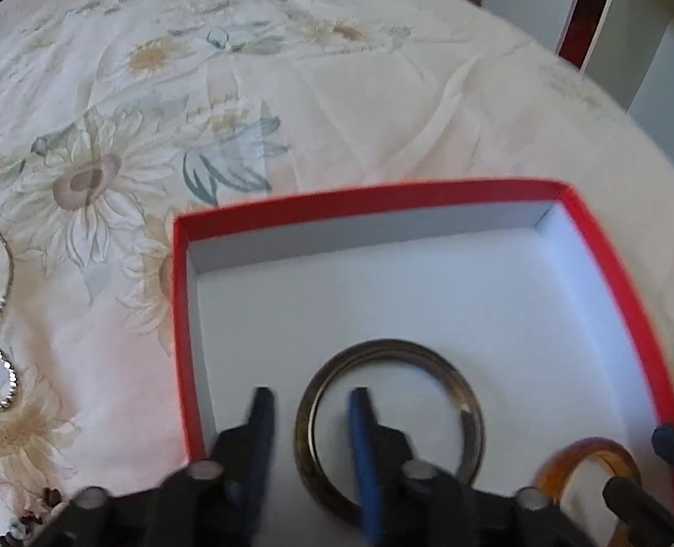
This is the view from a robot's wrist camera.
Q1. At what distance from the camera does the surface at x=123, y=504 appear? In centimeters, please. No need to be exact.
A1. 6 cm.

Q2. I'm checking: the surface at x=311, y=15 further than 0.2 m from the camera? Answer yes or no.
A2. Yes.

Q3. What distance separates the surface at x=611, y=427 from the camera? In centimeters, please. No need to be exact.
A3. 15 cm.

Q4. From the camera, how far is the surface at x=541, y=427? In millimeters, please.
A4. 145 mm.

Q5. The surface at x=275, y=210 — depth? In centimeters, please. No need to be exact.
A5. 14 cm.

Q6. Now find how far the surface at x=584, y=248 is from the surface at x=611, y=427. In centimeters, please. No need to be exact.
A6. 10 cm.

